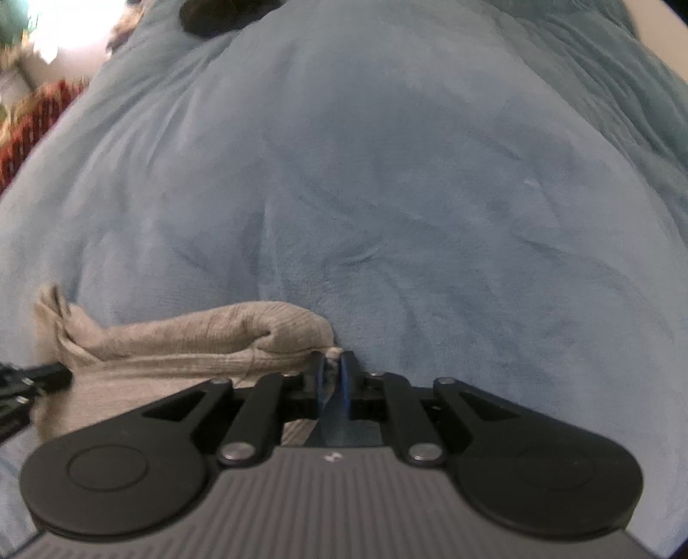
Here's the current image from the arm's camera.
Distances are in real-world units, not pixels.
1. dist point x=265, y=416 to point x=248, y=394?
1.5cm
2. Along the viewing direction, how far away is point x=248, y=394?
8.4cm
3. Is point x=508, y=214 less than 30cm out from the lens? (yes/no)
Yes
